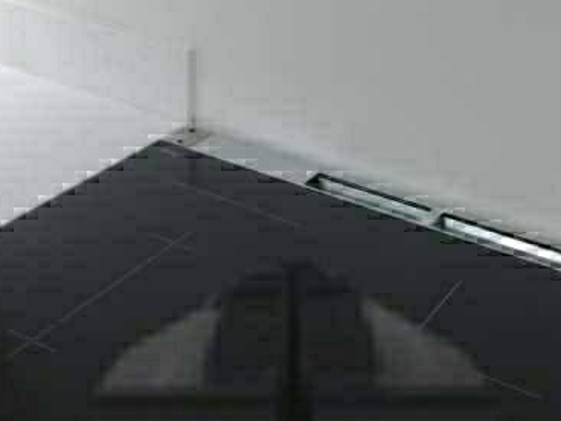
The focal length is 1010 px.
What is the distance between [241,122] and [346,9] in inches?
7.76

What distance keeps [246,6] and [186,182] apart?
0.19 metres

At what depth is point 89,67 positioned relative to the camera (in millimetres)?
1221

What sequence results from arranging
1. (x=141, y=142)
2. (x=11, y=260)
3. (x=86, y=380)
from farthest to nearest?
(x=141, y=142) > (x=11, y=260) > (x=86, y=380)

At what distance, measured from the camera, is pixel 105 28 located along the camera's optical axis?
1.18m

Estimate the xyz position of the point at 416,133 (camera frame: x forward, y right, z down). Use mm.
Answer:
(1001, 134, -76)

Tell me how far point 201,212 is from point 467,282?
0.884 feet

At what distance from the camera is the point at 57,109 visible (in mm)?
1216

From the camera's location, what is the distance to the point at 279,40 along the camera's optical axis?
105.0cm

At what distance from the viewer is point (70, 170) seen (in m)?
1.07

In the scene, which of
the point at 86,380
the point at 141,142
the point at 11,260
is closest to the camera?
the point at 86,380

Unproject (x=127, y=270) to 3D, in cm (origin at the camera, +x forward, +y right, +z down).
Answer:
(90.4, -13.6, 5.4)

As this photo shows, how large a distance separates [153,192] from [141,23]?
0.749 ft

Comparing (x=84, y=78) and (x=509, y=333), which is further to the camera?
(x=84, y=78)

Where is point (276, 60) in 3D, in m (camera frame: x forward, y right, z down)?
(1.061, -0.004, -0.156)

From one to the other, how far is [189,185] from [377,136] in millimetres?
197

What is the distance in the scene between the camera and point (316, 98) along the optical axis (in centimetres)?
105.3

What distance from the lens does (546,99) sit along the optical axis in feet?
2.98

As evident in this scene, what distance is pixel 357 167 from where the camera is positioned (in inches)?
41.61

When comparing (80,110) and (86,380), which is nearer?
(86,380)

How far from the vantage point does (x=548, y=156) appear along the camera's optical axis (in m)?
0.93

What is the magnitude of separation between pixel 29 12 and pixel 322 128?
41.7cm

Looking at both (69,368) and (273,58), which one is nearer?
(69,368)
